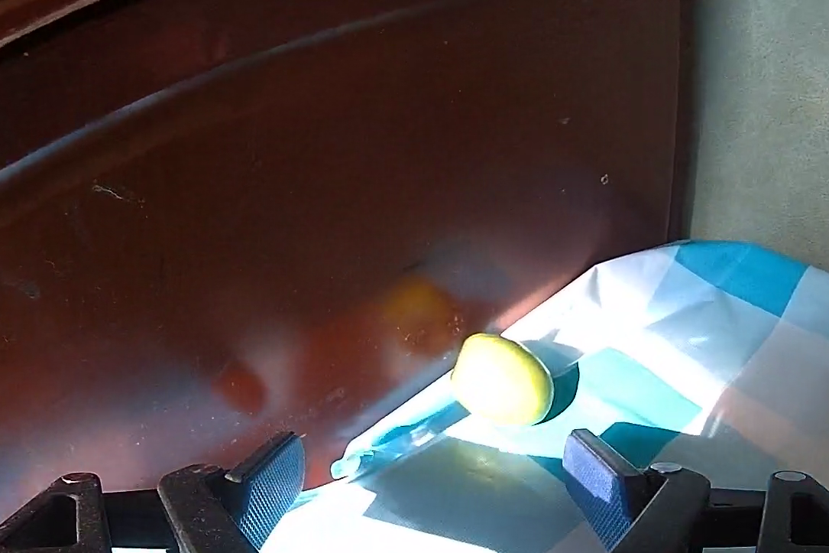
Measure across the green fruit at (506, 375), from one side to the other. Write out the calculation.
Physical span: about 2.7 cm
Edge pixels: (488, 419), (519, 344)
Span in the image = sqrt((519 - 488)^2 + (419 - 344)^2) = 81 px
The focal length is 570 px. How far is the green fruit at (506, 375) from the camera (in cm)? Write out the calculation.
Depth = focal length * physical span / span in the image = 570 * 2.7 / 81 = 19.0 cm
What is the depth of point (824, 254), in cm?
20.7
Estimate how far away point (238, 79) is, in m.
0.114
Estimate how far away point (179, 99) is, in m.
0.108
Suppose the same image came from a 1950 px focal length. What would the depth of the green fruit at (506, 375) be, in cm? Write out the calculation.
Depth = focal length * physical span / span in the image = 1950 * 2.7 / 81 = 65.0 cm
